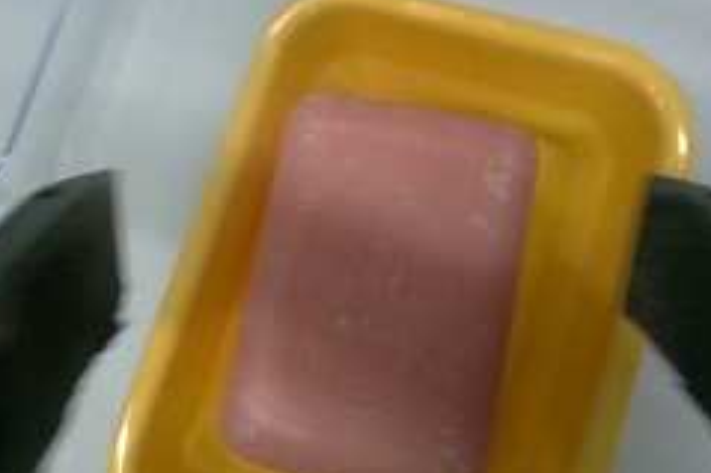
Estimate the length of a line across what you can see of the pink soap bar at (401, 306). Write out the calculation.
Real size ≈ 4.9 cm
Edges: (251, 280), (506, 325)
Size in pixels = sqrt((506 - 251)^2 + (325 - 280)^2) = 259 px
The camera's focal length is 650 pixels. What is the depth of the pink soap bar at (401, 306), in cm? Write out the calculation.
Depth = focal length * real size / size in pixels = 650 * 4.9 / 259 = 12.3 cm
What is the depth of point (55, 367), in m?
0.07
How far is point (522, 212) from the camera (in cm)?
12.3
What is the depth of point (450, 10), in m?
0.14
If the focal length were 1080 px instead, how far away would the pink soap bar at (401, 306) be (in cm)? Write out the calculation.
Depth = focal length * real size / size in pixels = 1080 * 4.9 / 259 = 20.4 cm
